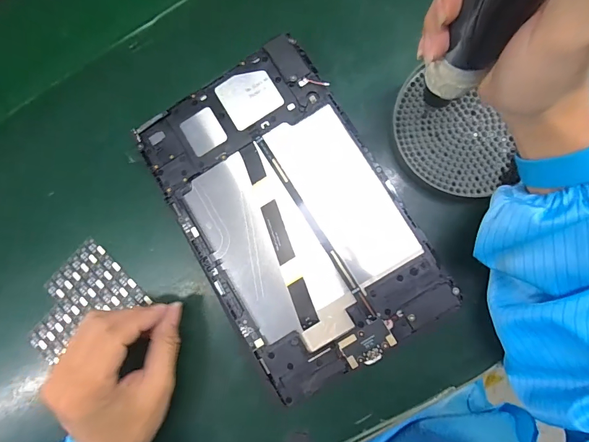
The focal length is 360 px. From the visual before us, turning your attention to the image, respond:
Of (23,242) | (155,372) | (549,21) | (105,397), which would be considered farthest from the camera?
(23,242)

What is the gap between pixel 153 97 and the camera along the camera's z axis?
321 mm

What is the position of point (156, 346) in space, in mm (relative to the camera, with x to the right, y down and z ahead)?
(-98, 89, 255)

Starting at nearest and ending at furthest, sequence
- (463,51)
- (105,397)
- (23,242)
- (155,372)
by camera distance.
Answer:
(463,51)
(105,397)
(155,372)
(23,242)

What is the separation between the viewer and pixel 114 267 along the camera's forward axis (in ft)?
1.008

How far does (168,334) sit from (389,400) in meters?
0.174

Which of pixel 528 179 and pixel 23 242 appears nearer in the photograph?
pixel 528 179

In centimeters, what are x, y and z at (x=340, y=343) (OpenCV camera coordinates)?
(3.3, 8.8, 25.7)

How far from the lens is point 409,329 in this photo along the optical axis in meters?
0.253

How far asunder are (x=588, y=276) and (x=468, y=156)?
0.114 meters

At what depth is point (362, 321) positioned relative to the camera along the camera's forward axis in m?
0.256

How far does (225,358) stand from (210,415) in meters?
0.046

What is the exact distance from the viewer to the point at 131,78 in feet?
1.060

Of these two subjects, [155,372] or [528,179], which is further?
[155,372]

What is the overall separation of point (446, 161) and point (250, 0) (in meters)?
0.217

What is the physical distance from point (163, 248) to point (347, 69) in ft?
0.707

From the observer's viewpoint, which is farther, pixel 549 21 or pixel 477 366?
pixel 477 366

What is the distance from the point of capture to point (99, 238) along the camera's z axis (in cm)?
31.2

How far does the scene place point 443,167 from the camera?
280 millimetres

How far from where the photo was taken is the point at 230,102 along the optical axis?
0.279 metres

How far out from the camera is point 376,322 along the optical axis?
25.6 cm

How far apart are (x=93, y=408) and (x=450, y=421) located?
1.146 ft

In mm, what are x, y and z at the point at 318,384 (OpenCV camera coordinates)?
(17, 117, 258)
